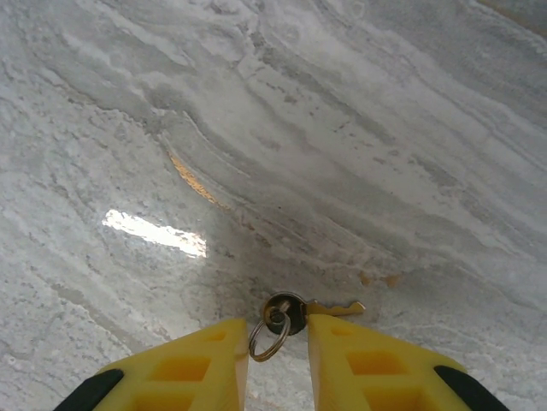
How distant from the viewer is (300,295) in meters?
0.100

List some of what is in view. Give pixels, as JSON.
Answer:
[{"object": "brass key", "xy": [334, 310]}]

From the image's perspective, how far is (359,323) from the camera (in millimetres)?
101

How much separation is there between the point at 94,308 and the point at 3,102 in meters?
0.065

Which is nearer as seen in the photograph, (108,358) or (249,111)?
(249,111)

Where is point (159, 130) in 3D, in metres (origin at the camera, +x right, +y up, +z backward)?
(-0.031, 0.020, -0.090)

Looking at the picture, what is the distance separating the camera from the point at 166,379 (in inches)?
2.80

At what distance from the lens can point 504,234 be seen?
90 mm

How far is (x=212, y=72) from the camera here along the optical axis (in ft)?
0.278

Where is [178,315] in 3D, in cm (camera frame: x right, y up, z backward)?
(-3.0, -3.4, -10.5)

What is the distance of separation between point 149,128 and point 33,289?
0.067 m

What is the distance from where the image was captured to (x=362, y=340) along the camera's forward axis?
0.074 m

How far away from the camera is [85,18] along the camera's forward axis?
3.29 inches

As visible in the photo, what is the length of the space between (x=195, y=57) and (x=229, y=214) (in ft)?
0.137

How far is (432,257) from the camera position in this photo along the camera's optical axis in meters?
0.094

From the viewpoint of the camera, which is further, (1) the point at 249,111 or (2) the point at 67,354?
(2) the point at 67,354

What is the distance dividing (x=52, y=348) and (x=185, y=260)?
0.060 m
